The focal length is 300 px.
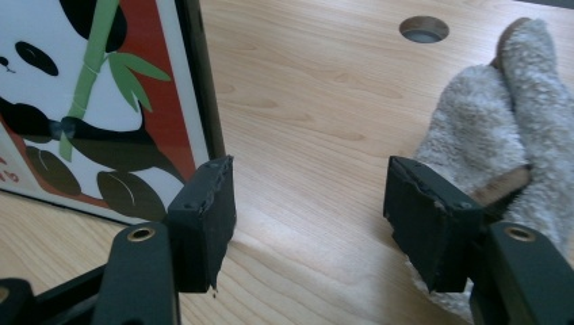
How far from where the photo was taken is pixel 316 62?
29.7 cm

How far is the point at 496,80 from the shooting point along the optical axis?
161mm

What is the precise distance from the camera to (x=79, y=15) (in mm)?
133

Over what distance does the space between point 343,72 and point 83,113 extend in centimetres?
21.7

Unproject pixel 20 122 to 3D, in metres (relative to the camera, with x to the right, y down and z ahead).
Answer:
(-0.167, -0.025, 0.184)

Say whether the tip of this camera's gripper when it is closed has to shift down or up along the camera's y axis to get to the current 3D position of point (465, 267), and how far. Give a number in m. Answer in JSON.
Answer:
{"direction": "down", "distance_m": 0.019}

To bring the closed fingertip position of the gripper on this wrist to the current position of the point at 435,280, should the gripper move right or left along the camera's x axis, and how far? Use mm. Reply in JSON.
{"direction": "right", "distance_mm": 29}

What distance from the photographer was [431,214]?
7.4cm

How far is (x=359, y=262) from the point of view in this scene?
18.6 centimetres

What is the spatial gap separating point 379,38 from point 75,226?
327 millimetres

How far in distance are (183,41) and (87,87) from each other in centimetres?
6.9

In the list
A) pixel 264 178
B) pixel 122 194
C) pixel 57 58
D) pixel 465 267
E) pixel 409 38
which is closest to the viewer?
pixel 465 267

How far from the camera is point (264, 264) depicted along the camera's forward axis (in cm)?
19.2

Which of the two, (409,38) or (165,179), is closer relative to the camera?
(165,179)

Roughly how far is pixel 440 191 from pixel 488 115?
0.335 ft

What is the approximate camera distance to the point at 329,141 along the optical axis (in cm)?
24.1

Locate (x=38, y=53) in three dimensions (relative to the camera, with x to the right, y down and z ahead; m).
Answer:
(-0.128, -0.056, 0.151)

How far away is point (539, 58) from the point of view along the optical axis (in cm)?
14.3

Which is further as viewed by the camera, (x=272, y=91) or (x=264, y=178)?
(x=272, y=91)

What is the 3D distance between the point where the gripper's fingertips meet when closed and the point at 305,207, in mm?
103

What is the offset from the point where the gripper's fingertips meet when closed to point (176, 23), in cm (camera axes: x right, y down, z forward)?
(-5.4, -6.4, 0.9)

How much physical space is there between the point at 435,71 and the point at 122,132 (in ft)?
0.862

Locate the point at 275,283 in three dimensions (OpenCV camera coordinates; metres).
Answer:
(-0.006, 0.077, 0.185)

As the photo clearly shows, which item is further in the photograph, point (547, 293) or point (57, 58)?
point (57, 58)

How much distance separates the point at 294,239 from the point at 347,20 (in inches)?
10.14

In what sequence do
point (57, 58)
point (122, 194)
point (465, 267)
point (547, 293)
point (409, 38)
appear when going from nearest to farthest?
point (547, 293) → point (465, 267) → point (57, 58) → point (122, 194) → point (409, 38)

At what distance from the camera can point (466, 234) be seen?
6.9 cm
